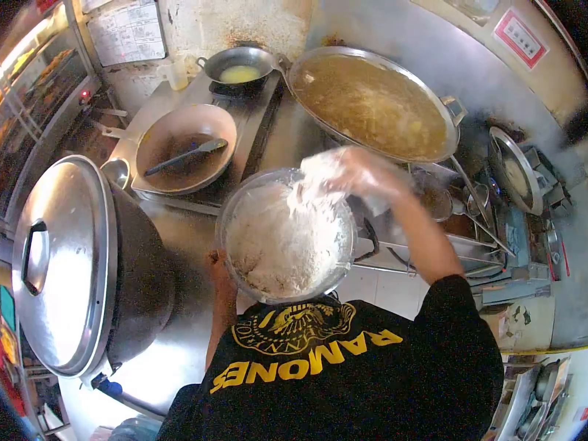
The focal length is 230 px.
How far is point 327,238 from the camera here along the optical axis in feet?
2.32

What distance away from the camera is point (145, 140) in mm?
526

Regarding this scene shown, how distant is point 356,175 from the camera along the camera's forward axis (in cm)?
32.9

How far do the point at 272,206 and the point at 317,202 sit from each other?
1.048 feet

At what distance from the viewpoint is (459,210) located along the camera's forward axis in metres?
0.79

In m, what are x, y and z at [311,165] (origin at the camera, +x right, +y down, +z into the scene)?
(0.029, -0.093, 0.378)

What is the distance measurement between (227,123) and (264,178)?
202 mm

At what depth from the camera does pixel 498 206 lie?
78.7 centimetres

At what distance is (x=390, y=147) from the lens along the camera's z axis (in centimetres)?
52.3

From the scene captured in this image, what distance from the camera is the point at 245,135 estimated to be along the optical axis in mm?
706

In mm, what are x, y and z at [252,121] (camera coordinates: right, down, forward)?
(-148, -350, 736)

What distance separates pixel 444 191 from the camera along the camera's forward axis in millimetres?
802

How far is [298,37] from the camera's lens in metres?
0.70

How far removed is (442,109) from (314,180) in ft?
2.13

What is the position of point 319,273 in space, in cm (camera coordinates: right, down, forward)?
(7.8, 16.1, 66.9)
